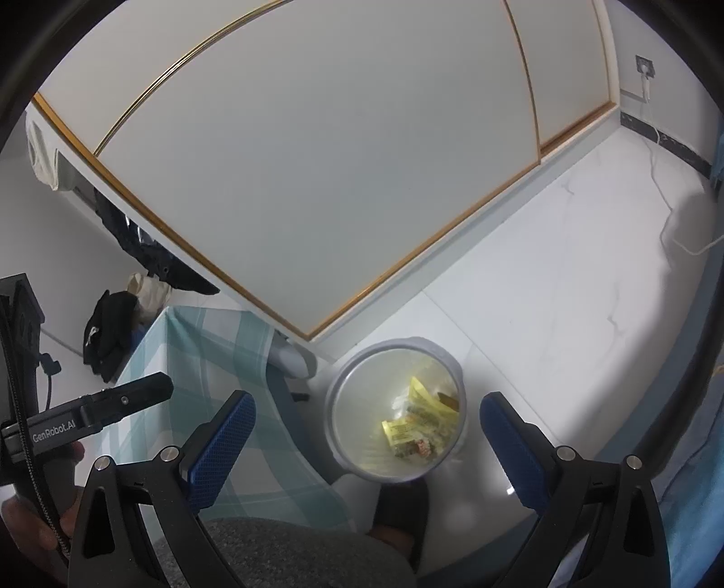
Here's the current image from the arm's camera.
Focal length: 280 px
Seen from the camera, the surface at (219, 130) lies at a depth of 26.9 cm.
Measured from the camera, the closer of the surface at (391, 240) and the teal checked cloth near (213, 353) is the teal checked cloth near (213, 353).
The direct distance between the teal checked cloth near (213, 353) and the surface at (219, 130) works out to 34.5 cm.
In camera coordinates, the surface at (567, 148) has a depth of 58.9 cm.
The estimated depth of the surface at (194, 394) from the camera is 30.6 cm.
Along the camera's viewing axis, the surface at (460, 423) is 30.9 cm out.
In camera coordinates, the surface at (322, 447) has a depth of 60.9 cm.
